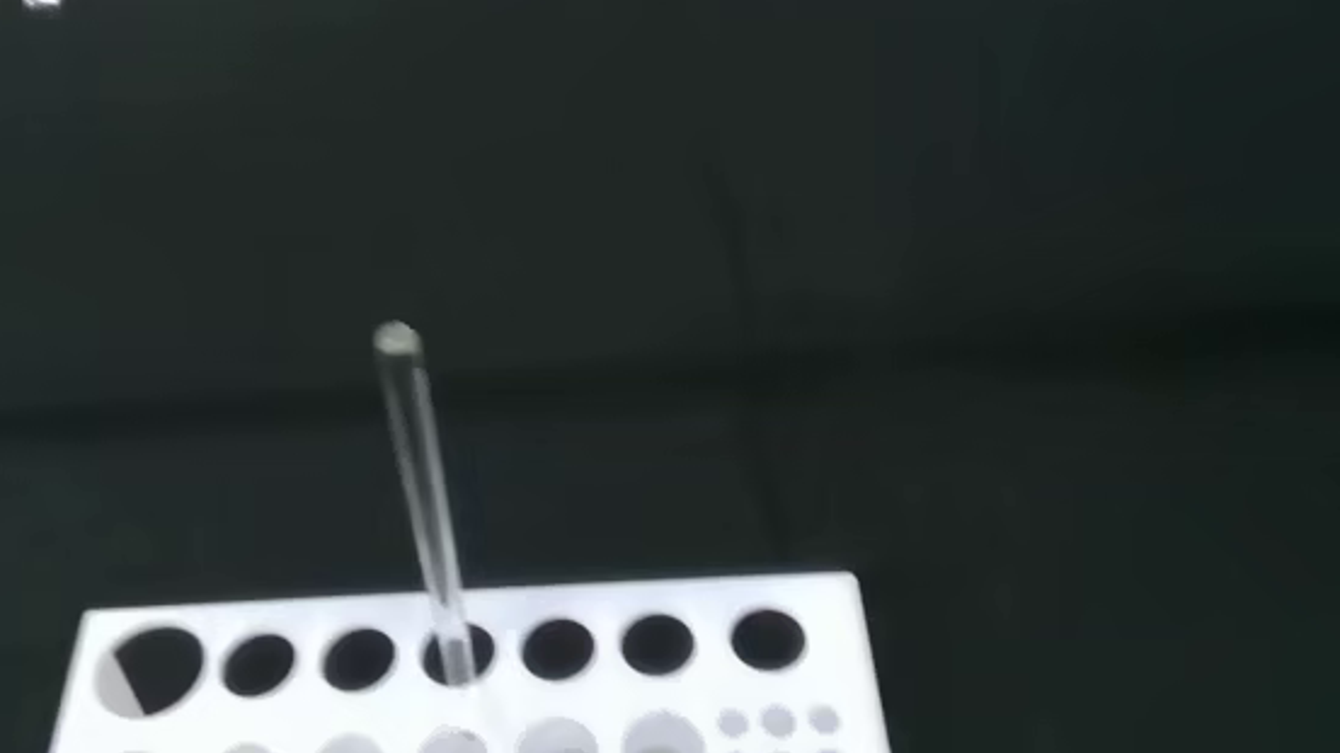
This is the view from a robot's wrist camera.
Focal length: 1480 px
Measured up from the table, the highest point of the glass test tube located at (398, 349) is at 24.7 cm.
